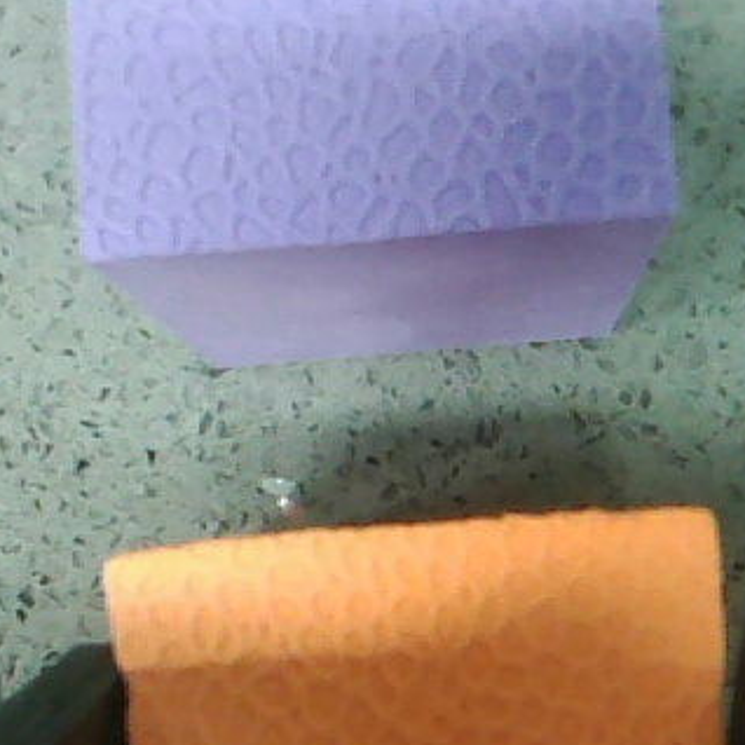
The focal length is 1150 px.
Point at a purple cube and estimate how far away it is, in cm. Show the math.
Location: (364, 146)
Edges: (78, 151), (671, 151)
Apparent size = 671 − 78 = 593 px
Real size ≈ 6.0 cm
Distance from the camera = focal length × real size ÷ apparent size = 1150 × 6.0 ÷ 593 = 11.6 cm
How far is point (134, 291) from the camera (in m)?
0.128
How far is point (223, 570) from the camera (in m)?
0.105
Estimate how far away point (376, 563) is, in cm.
10.5
